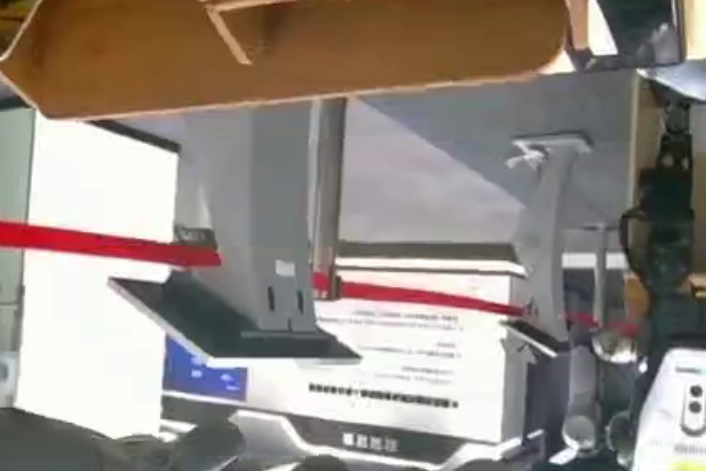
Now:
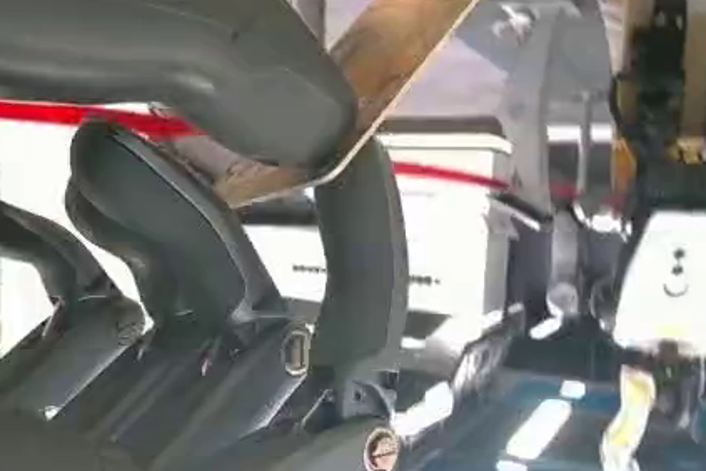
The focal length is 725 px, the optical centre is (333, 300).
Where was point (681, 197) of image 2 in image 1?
[696, 333]
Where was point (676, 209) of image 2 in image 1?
[691, 345]
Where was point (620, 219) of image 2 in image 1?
[636, 351]
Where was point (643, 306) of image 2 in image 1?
[662, 442]
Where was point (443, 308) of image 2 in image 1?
[461, 431]
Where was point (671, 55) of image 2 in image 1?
[679, 195]
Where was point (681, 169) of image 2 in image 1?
[694, 305]
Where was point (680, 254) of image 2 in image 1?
[697, 391]
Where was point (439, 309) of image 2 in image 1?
[458, 433]
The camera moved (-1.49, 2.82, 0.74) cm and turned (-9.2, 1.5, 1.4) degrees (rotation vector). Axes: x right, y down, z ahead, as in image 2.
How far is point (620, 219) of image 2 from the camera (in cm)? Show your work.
In image 1: (636, 351)
Lens distortion: small
Without the rotation = (636, 351) rotated by (9.2, -1.5, -1.4) degrees = (614, 227)
Shift in y = 227 - 219 = 8 px, too small to triangulate
Depth by eye ~ 183.3 cm
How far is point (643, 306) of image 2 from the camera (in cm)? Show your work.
In image 1: (662, 442)
Lens distortion: small
Without the rotation = (662, 442) rotated by (9.2, -1.5, -1.4) degrees = (636, 315)
Shift in y = 315 - 306 = 9 px, too small to triangulate
Depth by eye ~ 190.4 cm
